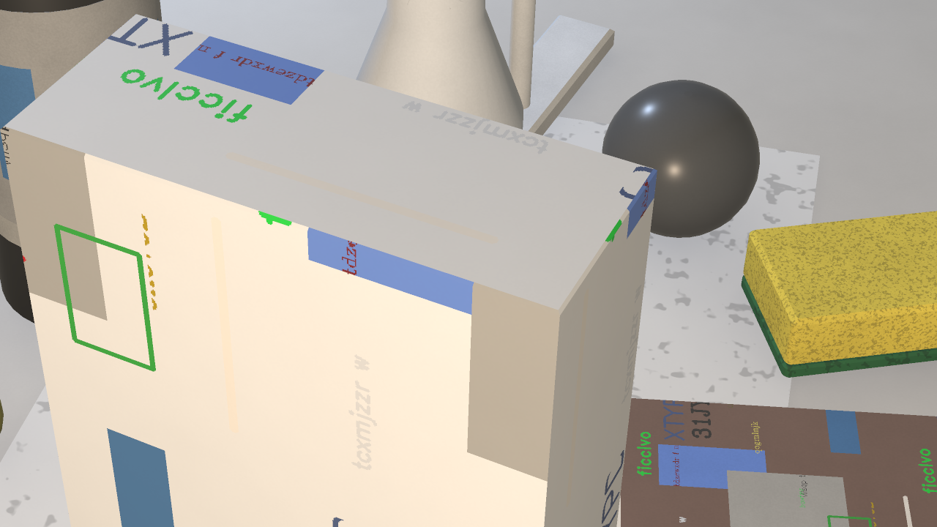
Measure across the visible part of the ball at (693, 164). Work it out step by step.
Actual size ≈ 6.5 cm
Endpoints: (646, 88), (728, 221)
Size in pixels = √((728 − 646)² + (221 − 88)²) = 156 px
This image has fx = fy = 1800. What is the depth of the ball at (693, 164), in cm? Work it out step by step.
Distance = focal length × actual size / size in pixels = 1800 × 6.5 / 156 = 75.0 cm
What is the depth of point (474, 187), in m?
0.452
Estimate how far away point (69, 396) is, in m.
0.524
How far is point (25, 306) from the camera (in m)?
0.720
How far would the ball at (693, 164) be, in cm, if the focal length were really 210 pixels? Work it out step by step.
Distance = focal length × actual size / size in pixels = 210 × 6.5 / 156 = 8.8 cm
